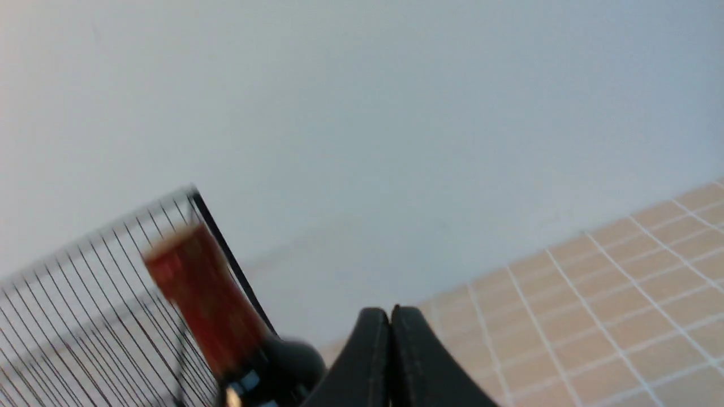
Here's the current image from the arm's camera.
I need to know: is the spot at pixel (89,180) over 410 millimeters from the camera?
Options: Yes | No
Yes
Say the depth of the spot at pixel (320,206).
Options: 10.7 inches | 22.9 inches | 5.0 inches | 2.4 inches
22.9 inches
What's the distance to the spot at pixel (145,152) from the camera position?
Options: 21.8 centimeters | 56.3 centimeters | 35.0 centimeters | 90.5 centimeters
56.3 centimeters
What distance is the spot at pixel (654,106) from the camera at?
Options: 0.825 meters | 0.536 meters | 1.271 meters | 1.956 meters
0.536 meters
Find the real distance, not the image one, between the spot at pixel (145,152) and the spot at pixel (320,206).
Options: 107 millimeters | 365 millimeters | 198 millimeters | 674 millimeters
198 millimeters
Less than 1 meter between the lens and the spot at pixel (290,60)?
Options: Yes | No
Yes
